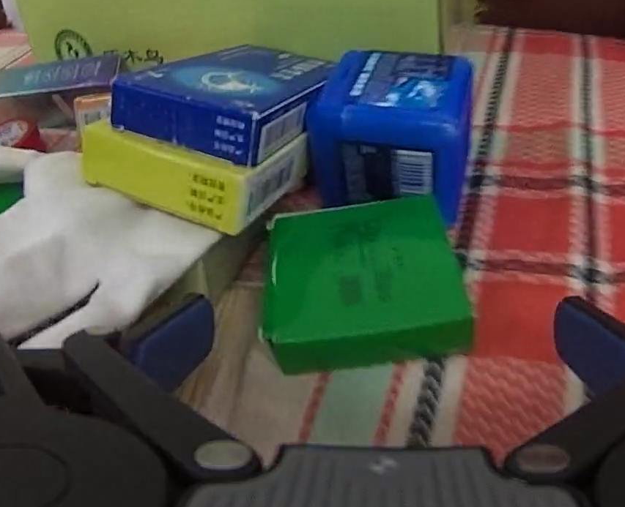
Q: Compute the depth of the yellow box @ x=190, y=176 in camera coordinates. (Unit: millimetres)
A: 166 mm.
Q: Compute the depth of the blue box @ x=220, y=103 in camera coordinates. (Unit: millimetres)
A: 161 mm.
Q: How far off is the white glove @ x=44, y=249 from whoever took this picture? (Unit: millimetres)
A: 155 mm.
